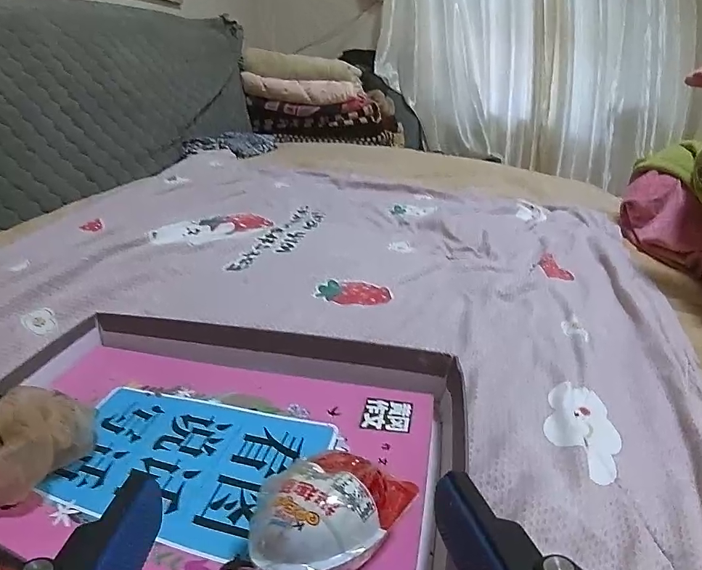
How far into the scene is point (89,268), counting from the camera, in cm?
46.8 centimeters
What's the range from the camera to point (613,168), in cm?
240.2 centimeters
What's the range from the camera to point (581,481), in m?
0.225 meters
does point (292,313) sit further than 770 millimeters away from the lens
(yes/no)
no
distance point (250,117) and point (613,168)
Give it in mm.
2141 millimeters
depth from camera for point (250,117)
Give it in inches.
73.9 inches
